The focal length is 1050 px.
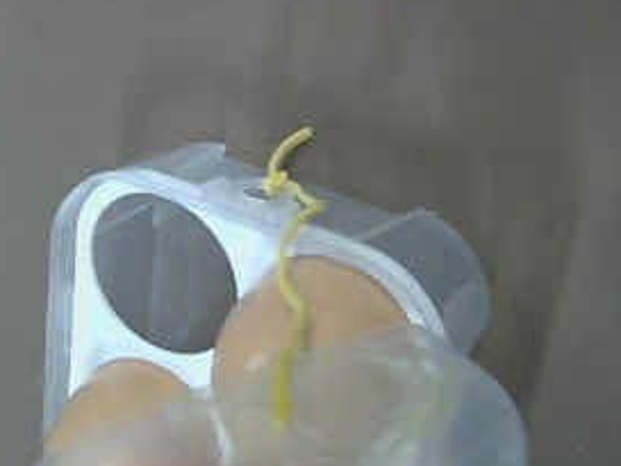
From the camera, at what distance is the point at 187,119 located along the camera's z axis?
0.271 m

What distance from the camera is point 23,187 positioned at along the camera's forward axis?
0.307m

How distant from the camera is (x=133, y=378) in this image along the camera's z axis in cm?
25.9

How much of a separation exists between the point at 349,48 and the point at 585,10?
54 millimetres

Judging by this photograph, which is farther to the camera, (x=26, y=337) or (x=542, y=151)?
(x=26, y=337)

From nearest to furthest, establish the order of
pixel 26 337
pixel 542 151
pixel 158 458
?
pixel 158 458 → pixel 542 151 → pixel 26 337

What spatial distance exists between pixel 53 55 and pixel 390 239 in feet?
0.379

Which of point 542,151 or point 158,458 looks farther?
point 542,151

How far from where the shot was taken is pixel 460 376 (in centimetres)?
20.7

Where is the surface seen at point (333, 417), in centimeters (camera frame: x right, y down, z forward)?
(0.4, 3.3, 19.3)

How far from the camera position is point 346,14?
0.240 m

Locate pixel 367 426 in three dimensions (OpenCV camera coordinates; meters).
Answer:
(0.010, 0.034, 0.193)

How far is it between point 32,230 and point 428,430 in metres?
0.159

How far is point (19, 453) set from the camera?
34.6 centimetres

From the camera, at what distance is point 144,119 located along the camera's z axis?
0.911 feet

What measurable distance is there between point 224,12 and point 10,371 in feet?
0.486

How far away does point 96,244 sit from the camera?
0.260 m

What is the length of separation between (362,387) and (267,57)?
0.302ft

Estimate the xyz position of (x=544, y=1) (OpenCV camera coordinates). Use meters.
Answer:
(0.048, -0.048, 0.218)

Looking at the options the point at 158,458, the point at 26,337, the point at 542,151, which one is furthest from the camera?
the point at 26,337

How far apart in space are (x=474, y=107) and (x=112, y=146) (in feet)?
0.343

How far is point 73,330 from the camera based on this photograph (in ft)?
0.883
